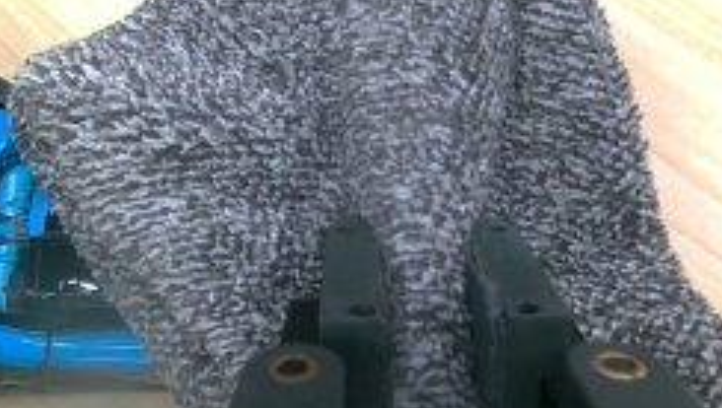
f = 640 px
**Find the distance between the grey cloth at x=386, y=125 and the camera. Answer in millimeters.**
103 mm

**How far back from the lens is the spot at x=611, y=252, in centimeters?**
10.0 cm

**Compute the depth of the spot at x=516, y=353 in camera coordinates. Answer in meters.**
0.073 m

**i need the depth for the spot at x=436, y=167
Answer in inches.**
3.9 in

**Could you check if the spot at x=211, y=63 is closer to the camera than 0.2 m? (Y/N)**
Y

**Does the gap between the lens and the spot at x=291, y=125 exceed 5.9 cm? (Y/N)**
Y

